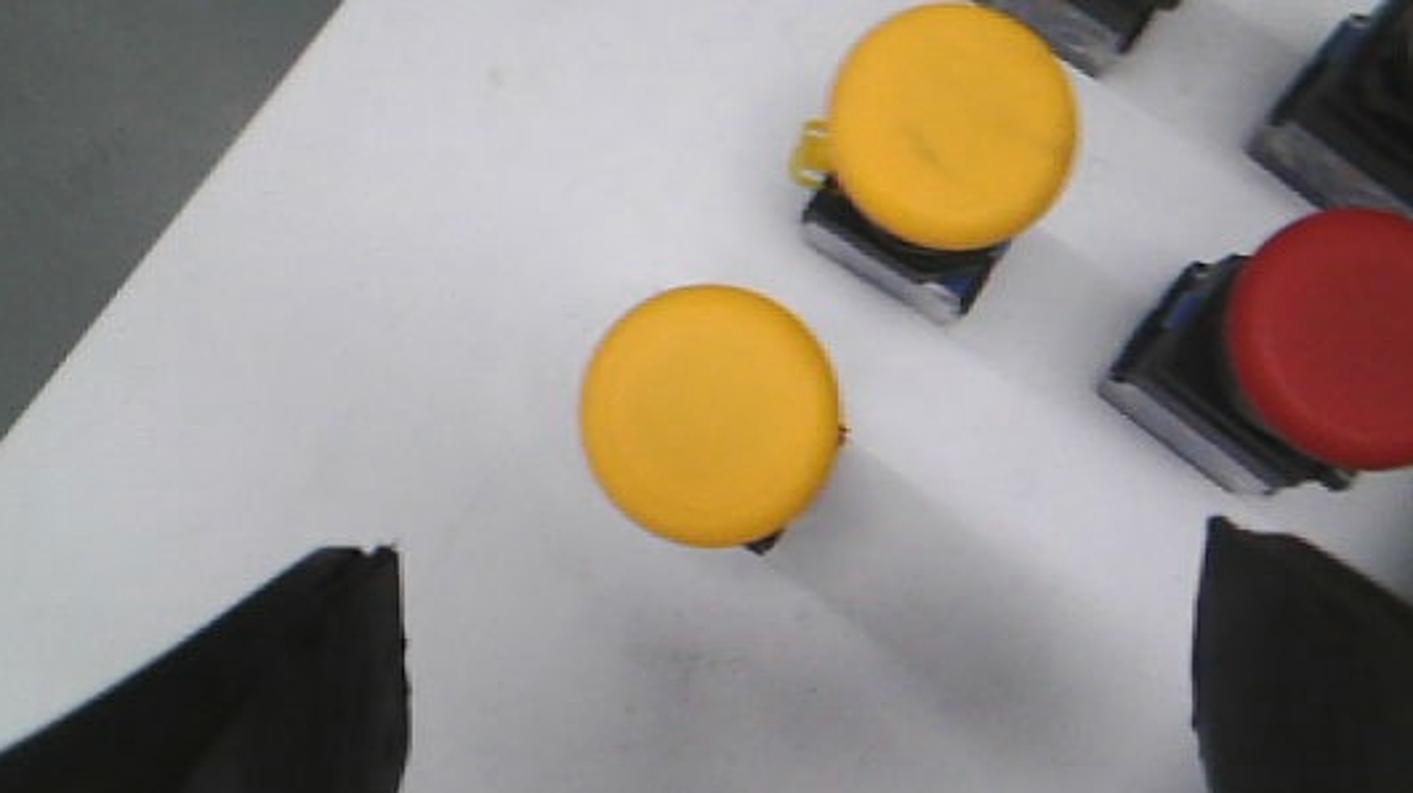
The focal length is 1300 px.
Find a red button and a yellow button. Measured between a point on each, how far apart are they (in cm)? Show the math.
Red button: pixel (1361, 328), depth ≈ 19.0 cm
Yellow button: pixel (709, 389), depth ≈ 18.7 cm
Difference in the image plane ≈ 9.5 cm
Depth difference = 19.0 - 18.7 = 0.3 cm
Straight-line distance = √(difference in the image plane² + depth difference²) = √(9.5² + 0.3²) = 9.5 cm
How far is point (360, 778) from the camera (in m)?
0.10
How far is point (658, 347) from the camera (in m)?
0.19
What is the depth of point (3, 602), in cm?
25.5
